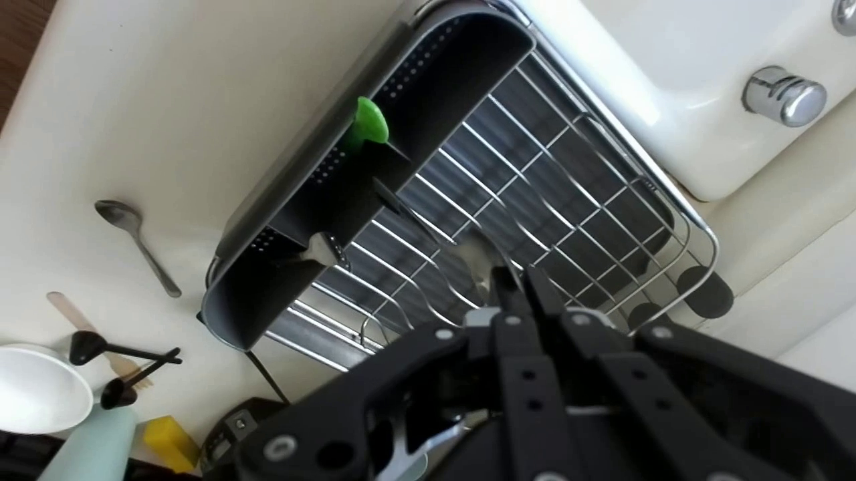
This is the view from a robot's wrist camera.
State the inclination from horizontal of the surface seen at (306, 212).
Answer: 89°
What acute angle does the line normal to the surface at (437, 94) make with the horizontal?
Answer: 4°
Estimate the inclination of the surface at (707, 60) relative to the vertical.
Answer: 89°
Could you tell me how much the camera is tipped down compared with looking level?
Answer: 55°
